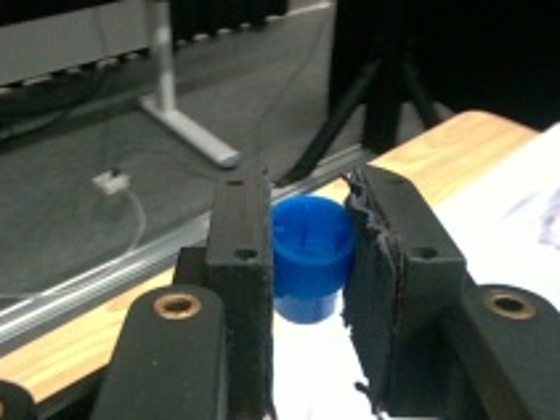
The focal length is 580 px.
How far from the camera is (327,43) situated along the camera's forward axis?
248.0 cm

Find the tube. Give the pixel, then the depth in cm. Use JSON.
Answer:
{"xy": [309, 259], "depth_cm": 9.0}

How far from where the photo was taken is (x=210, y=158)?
1.66m

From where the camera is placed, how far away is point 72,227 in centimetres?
142.0

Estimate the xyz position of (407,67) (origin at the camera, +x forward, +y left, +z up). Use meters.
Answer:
(1.550, -0.339, 0.381)

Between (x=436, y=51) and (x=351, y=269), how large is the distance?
1.50 metres

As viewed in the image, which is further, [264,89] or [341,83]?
[264,89]

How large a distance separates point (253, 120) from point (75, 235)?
737 millimetres

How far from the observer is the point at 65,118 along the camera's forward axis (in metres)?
1.86

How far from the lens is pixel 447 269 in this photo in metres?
0.07

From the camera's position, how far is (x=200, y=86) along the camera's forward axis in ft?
6.88

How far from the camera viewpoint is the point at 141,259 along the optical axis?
52.54 inches

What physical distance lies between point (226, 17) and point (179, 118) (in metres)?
0.84

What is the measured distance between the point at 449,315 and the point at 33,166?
67.85 inches

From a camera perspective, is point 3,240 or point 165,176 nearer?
point 3,240

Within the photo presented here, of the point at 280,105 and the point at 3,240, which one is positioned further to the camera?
the point at 280,105

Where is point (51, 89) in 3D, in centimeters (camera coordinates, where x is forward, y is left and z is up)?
(201.0, 81.5, 43.1)

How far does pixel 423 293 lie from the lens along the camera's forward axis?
0.07 meters
